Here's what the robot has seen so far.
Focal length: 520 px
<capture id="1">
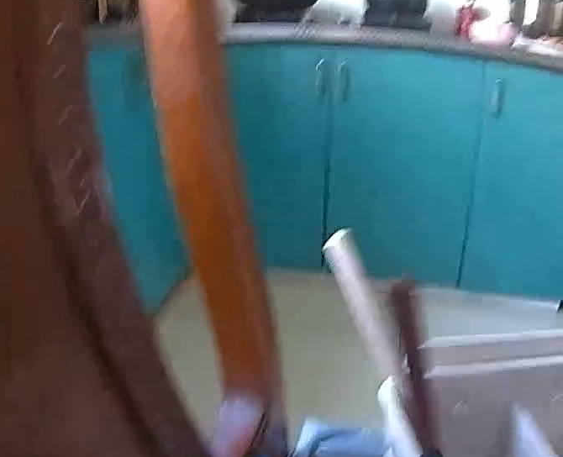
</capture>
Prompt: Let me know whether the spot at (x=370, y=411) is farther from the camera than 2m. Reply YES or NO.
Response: NO.

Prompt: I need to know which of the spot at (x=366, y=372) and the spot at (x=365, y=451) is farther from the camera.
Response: The spot at (x=366, y=372).

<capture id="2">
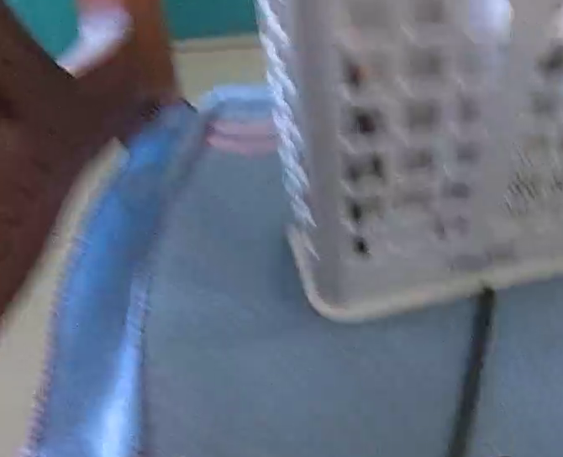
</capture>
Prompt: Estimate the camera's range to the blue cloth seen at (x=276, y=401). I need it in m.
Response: 0.18m.

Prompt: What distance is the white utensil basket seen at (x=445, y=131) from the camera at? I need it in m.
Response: 0.15m.

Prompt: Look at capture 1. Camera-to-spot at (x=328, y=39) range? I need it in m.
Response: 1.41m.

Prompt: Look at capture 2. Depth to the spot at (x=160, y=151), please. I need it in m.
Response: 0.27m.

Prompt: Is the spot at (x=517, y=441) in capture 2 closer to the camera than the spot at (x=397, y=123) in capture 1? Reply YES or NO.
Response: YES.

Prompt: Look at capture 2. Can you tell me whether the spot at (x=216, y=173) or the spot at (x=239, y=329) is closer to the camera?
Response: The spot at (x=239, y=329).

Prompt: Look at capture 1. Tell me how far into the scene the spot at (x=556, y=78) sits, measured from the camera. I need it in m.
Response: 1.30m.

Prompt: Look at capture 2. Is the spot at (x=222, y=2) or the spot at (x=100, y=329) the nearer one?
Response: The spot at (x=100, y=329).

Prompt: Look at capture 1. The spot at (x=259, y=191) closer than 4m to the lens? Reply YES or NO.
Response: YES.

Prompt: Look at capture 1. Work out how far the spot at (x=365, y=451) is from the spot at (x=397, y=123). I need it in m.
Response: 1.22m.

